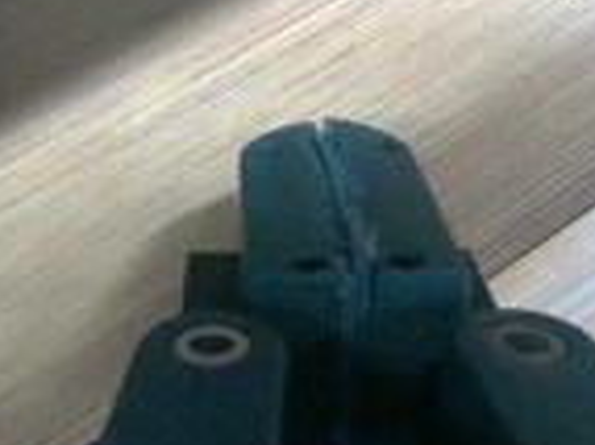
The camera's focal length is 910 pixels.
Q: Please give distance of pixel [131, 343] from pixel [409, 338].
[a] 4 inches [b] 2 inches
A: b
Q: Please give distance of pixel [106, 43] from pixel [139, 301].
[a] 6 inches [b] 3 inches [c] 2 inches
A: c
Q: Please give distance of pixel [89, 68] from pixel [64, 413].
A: 2 inches.
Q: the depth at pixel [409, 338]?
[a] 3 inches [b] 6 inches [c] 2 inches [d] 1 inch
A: a
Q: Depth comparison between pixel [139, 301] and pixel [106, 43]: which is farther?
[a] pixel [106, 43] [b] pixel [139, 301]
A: a
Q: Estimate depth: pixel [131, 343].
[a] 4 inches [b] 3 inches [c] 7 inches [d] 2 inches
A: a
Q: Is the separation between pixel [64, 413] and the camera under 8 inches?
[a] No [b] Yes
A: b
